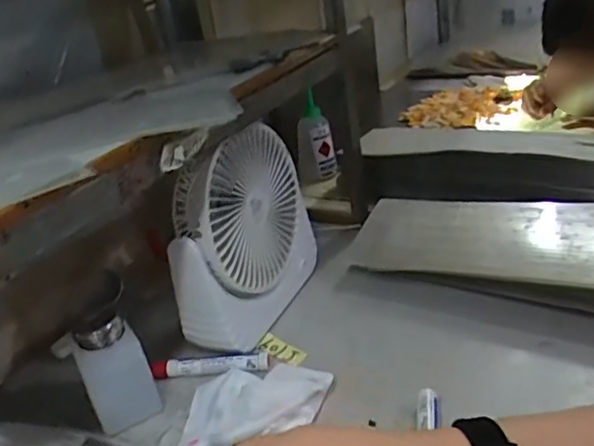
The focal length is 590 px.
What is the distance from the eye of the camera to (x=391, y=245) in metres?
0.657

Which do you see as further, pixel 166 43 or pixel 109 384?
pixel 166 43

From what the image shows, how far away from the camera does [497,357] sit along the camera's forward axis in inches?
21.27

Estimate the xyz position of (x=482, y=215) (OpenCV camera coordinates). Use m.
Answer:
(0.204, -0.009, 0.650)

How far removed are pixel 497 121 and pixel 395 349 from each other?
0.800 m

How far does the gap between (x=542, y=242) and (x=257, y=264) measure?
0.930 feet

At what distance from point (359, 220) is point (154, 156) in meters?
0.407

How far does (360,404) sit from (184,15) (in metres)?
0.542

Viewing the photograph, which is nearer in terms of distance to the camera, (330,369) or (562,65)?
(330,369)

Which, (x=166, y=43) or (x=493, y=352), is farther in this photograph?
(x=166, y=43)

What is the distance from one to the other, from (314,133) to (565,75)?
0.629m

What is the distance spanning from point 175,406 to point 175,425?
33 mm

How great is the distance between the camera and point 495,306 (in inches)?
22.93

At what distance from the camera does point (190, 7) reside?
770 millimetres

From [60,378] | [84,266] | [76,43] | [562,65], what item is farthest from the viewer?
[562,65]

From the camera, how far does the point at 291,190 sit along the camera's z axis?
0.644 metres

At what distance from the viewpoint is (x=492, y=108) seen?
1.288m

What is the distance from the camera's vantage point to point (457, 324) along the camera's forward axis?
22.91 inches

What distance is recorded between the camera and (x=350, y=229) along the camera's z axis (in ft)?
2.594

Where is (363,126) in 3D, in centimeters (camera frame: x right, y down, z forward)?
(12.3, -17.8, 109.5)

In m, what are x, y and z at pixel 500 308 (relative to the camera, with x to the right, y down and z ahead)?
(0.199, 0.084, 0.580)

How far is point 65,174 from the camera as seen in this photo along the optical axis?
351 millimetres

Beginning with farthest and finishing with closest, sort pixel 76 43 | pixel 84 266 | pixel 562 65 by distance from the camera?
pixel 562 65, pixel 84 266, pixel 76 43
